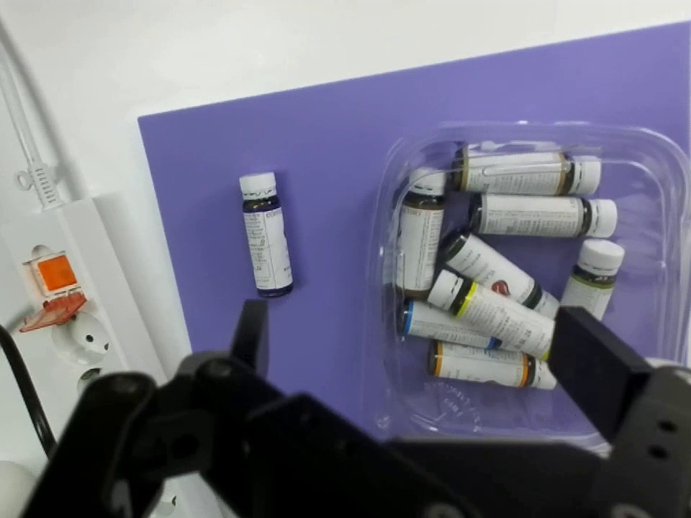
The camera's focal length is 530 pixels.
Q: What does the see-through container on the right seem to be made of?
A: Clear plastic
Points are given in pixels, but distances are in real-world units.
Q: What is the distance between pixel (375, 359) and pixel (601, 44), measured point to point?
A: About 23.5 centimeters
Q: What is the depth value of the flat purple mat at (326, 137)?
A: About 33.1 centimeters
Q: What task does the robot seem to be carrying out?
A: Moving small bottles into or out of a container
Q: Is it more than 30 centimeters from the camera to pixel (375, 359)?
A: Yes
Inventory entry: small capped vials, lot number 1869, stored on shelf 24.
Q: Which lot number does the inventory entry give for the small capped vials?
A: The lot number given for the small capped vials is 1869.
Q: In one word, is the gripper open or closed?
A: Open
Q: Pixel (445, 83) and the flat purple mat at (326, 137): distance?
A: About 7.8 centimeters
